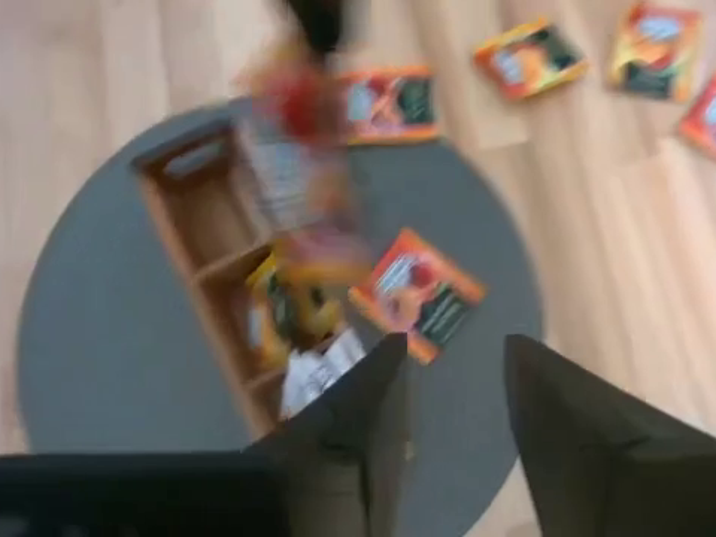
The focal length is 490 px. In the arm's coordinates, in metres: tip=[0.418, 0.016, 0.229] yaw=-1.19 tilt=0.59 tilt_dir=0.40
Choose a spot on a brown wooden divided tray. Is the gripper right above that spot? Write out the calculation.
Brown wooden divided tray: at (196, 172)
Going straight down, the gripper lands at: (434, 373)
Offset right in the picture: about -0.166 m
Offset up in the picture: about 0.137 m
Picture right, in the arm's axes = (cos(yaw), sin(yaw)) = (cos(-1.19), sin(-1.19)) = (0.372, -0.928)
Picture up, in the arm's axes = (-sin(yaw), cos(yaw)) = (0.928, 0.372)
Move = offset right * picture right + offset up * picture up = -0.166 * (0.372, -0.928) + 0.137 * (0.928, 0.372) = (0.065, 0.205) m
Goal = tip + move = (0.418, 0.016) + (0.065, 0.205) = (0.483, 0.221) m
Distance to move = sqrt(0.065^2 + 0.205^2) = 0.215 m
Lined up (within 0.02 m)? 0.215 >= 0.02, so no
